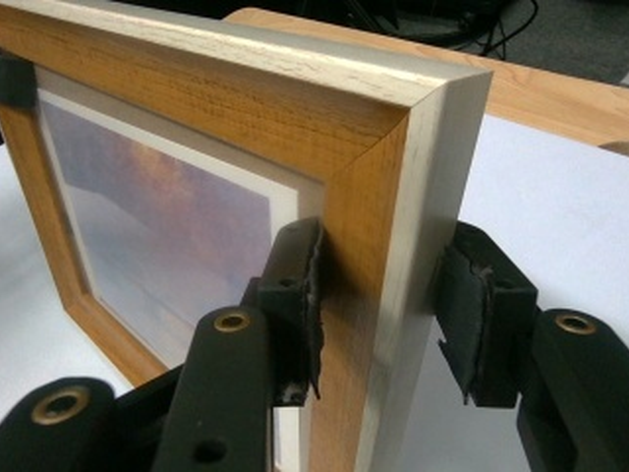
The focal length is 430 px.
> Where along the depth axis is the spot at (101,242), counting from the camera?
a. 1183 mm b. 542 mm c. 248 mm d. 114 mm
c.
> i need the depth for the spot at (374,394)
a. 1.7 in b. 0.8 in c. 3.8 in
c.
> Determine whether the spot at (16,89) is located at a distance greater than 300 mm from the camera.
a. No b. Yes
a.
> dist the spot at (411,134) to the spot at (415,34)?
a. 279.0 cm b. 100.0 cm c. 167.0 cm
c.
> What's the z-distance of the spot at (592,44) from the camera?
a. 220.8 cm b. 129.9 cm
b.
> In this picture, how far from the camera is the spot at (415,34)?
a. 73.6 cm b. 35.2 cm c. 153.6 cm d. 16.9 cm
c.
